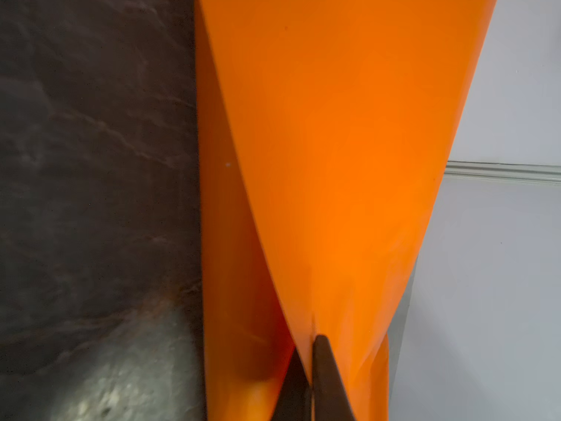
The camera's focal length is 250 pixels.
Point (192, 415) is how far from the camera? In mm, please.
111
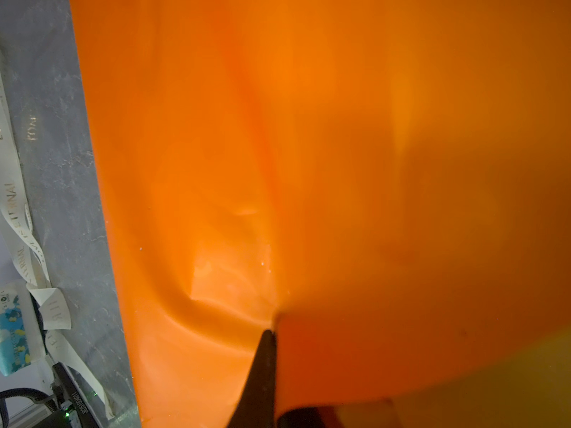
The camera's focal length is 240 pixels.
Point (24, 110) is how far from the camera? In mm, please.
248
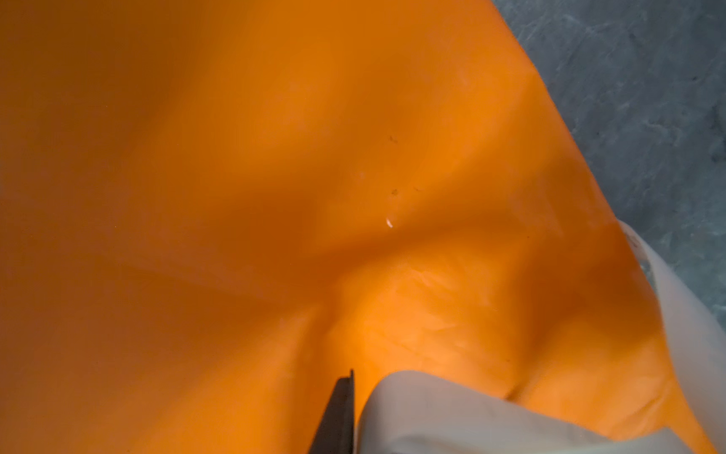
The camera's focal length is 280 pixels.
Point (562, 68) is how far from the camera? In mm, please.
147
